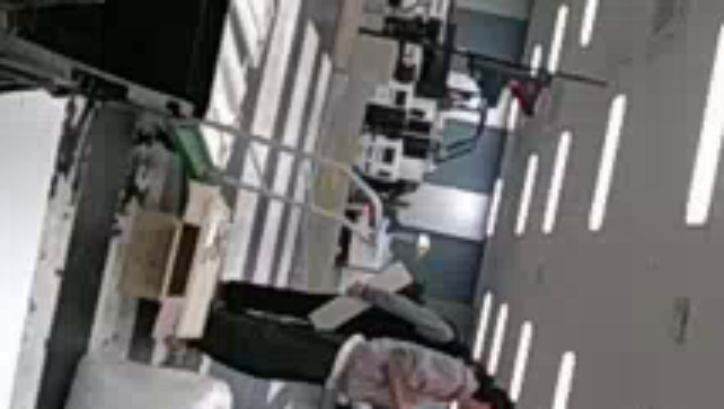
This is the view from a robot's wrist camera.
Where along the depth axis is the point at (x=59, y=116), counting from the camera?
Looks like 0.64 m.
please estimate depth for the point at (x=573, y=339)
Roughly 6.85 m.
Is it the case that the point at (x=285, y=170) lies farther from the camera than the point at (x=69, y=282)?
yes
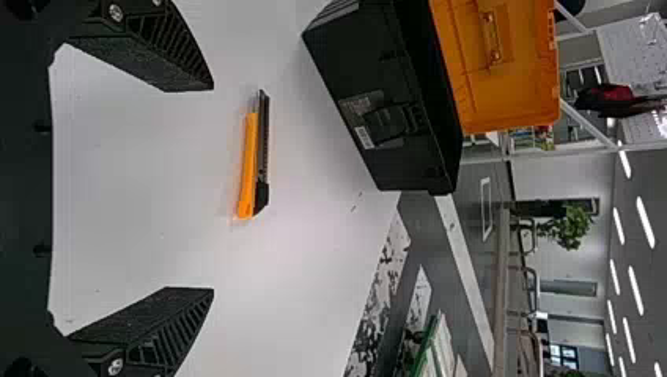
Where along the depth axis is the point at (x=482, y=236), counting from the camera?
Looks like 5.95 m.
please estimate depth for the point at (x=236, y=208)
Roughly 0.37 m.
Is it the case that the point at (x=464, y=71) lies farther from the camera than the point at (x=513, y=347)?
no
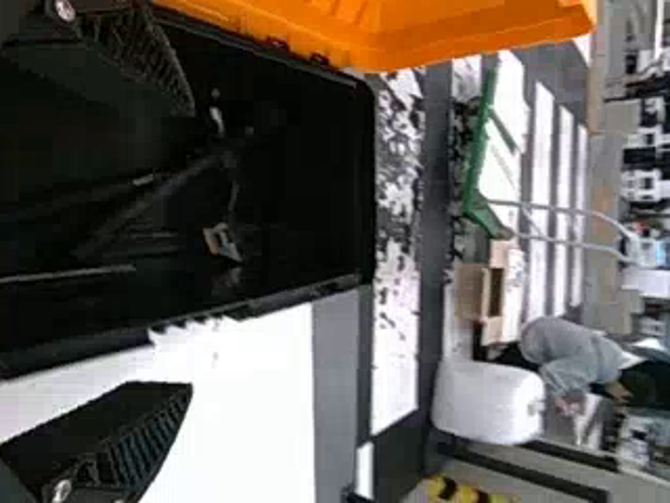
Where along the depth axis is the point at (x=574, y=139), counting from the camera?
Looks like 5.04 m.
please estimate depth for the point at (x=183, y=269)
Roughly 0.41 m.
Is it the case that the point at (x=250, y=355) lies farther from the camera than the point at (x=541, y=219)?
no
